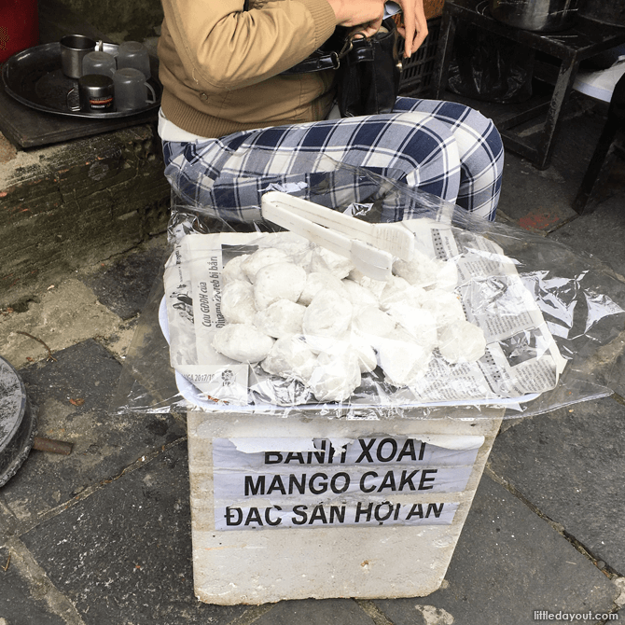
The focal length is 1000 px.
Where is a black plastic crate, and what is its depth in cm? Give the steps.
Position in the image: (421, 64)
Endpoints: (409, 95), (438, 18)
Span in the image = √((438 - 409)² + (95 - 18)²) = 82 px
True span ≈ 20.7 cm
Depth = focal length · true span / span in the image = 1000 · 20.7 / 82 = 252.4 cm
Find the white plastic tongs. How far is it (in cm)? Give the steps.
Position in the image: (341, 232)
Endpoints: (263, 202), (409, 258)
Span in the image = √((409 - 263)² + (258 - 202)²) = 156 px
True span ≈ 19.0 cm
Depth = focal length · true span / span in the image = 1000 · 19.0 / 156 = 121.8 cm
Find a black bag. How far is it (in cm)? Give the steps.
Position in the image: (369, 74)
Endpoints: (354, 116), (389, 20)
Span in the image = √((389 - 354)² + (116 - 20)²) = 102 px
True span ≈ 16.3 cm
Depth = focal length · true span / span in the image = 1000 · 16.3 / 102 = 159.8 cm
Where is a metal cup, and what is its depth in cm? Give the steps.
Position in the image: (92, 94)
Endpoints: (67, 104), (113, 86)
Span in the image = √((113 - 67)² + (104 - 86)²) = 49 px
True span ≈ 9.3 cm
Depth = focal length · true span / span in the image = 1000 · 9.3 / 49 = 189.8 cm
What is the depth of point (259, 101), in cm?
159.3
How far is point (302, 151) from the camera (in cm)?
157.8
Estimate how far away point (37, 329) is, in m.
1.86
